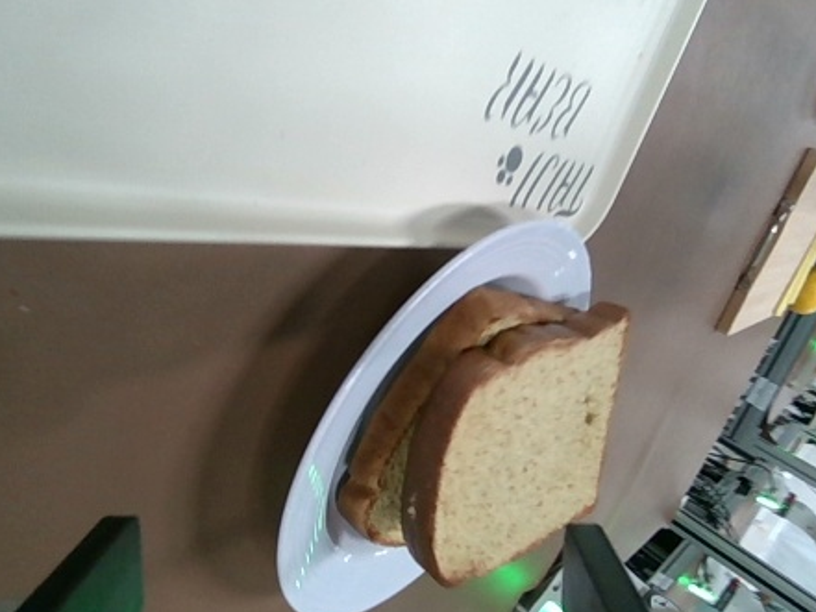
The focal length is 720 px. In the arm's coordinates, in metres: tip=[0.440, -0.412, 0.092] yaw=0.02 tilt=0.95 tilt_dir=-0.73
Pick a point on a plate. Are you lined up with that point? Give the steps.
Plate: pixel (337, 568)
Going straight down, the gripper lands at: (126, 351)
Error right in the picture: about 0.050 m
Error up in the picture: about -0.158 m
Picture right, in the arm's axes = (cos(yaw), sin(yaw)) = (cos(0.02), sin(0.02)) = (1.000, 0.020)
Picture up, in the arm's axes = (-sin(yaw), cos(yaw)) = (-0.020, 1.000)
Move = error right * picture right + error up * picture up = 0.050 * (1.000, 0.020) + (-0.158) * (-0.020, 1.000) = (0.053, -0.157) m
New position = tip + move = (0.440, -0.412) + (0.053, -0.157) = (0.493, -0.569) m
Distance to move = sqrt(0.053^2 + (-0.157)^2) = 0.166 m
Lined up (within 0.02 m)? 0.166 >= 0.02, so no
